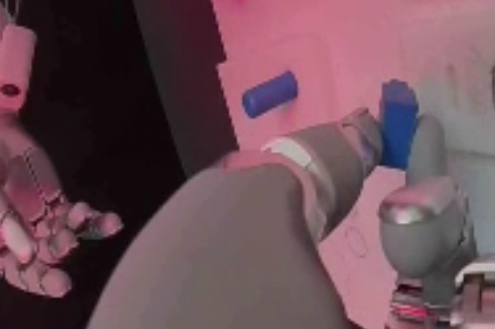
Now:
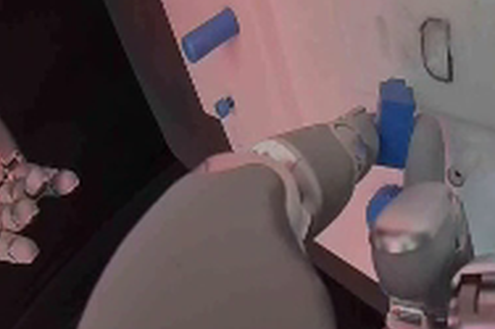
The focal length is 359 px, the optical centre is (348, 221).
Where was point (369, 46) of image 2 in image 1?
[439, 98]
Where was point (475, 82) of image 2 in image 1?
out of view
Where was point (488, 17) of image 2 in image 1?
out of view
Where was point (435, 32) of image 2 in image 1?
out of view
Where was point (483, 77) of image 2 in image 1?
out of view
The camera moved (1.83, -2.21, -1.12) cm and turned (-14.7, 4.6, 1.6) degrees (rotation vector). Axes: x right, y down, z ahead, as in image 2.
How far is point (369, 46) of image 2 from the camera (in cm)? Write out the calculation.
In image 1: (439, 98)
Lens distortion: too large to triangulate
Estimated depth ≈ 15.8 cm
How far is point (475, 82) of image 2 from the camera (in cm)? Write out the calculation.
In image 1: out of view, so can't triangulate
Estimated depth ≈ 13.1 cm
